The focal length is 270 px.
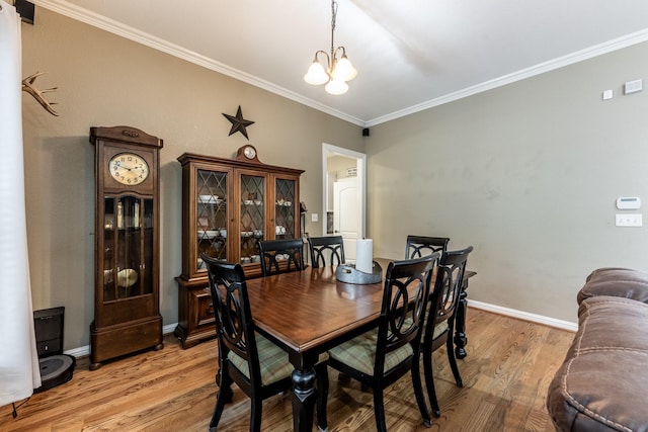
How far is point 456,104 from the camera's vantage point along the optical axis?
3.67m

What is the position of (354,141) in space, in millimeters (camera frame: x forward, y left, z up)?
(4574, -522, 1267)

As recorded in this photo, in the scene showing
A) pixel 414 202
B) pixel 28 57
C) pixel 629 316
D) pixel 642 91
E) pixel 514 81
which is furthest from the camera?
pixel 414 202

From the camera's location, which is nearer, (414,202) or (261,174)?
(261,174)

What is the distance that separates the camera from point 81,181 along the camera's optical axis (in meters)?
2.26

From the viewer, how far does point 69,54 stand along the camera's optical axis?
2.21 meters

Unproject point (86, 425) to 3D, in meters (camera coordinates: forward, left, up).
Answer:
(1.56, 1.37, -1.21)

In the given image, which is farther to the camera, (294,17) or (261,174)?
(261,174)

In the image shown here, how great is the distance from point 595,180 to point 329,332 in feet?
10.6

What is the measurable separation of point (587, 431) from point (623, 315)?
0.65m

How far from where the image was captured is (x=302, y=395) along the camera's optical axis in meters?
1.11

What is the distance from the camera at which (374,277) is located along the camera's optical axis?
6.18 feet

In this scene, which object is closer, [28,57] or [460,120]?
[28,57]

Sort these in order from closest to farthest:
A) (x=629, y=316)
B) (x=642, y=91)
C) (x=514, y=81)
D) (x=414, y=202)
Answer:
(x=629, y=316)
(x=642, y=91)
(x=514, y=81)
(x=414, y=202)

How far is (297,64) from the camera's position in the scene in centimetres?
297

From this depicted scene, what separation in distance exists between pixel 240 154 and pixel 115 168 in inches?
45.7

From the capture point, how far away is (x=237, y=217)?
9.23 feet

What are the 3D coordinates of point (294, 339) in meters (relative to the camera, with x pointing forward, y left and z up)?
(1.06, 0.12, -0.49)

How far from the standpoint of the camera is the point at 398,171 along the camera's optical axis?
431cm

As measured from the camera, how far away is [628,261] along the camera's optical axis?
2553 millimetres

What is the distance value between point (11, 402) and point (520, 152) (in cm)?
471

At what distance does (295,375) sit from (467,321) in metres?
2.70

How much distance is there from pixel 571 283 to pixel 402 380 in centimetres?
226
